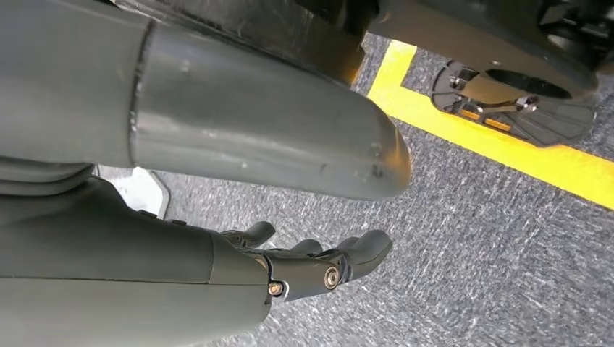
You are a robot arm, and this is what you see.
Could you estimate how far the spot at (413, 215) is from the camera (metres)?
0.668 m
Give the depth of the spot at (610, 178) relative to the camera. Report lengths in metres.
0.475 m
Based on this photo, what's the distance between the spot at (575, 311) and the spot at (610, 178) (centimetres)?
21.8 cm
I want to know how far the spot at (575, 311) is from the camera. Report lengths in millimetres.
501 mm
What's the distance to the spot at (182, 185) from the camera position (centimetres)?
123.9 cm
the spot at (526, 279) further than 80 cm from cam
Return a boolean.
False
